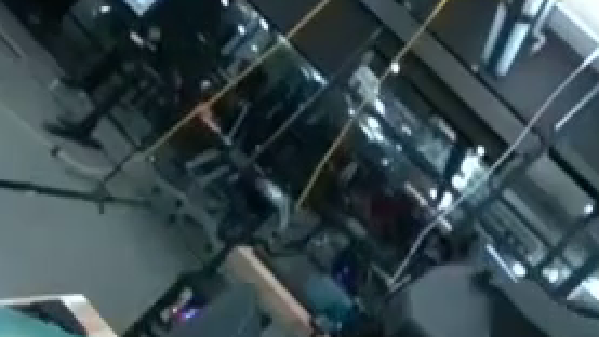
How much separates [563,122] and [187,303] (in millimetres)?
3228

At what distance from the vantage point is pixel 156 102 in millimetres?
4968

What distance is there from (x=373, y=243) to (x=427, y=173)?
0.60m

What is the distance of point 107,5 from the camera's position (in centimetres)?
516.2

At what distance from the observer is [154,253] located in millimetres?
4312

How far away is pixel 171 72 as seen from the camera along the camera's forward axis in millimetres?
4693

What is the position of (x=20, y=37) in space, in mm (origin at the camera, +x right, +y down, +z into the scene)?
(-2102, -983, 5351)

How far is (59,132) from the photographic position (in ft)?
15.23

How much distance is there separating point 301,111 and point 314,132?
17.0cm

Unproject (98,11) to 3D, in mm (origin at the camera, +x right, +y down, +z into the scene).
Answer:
(-1476, -1149, 5219)

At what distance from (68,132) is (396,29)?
236.5 centimetres

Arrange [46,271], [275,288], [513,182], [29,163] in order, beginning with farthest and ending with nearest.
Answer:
[513,182], [29,163], [46,271], [275,288]

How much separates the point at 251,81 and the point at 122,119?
1074 millimetres

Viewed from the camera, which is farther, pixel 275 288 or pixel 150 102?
pixel 150 102

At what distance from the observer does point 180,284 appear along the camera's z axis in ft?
9.17

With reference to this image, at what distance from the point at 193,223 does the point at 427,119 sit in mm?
1834

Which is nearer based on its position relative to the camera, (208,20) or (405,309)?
(405,309)

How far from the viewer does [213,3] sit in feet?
16.25

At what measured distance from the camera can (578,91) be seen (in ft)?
16.00

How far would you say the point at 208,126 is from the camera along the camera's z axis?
4718 mm

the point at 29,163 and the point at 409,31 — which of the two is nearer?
the point at 29,163

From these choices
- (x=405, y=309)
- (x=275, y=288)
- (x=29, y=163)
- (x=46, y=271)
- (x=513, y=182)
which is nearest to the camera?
(x=405, y=309)

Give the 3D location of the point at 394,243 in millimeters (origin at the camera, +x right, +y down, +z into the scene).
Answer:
(638, 501, 4676)
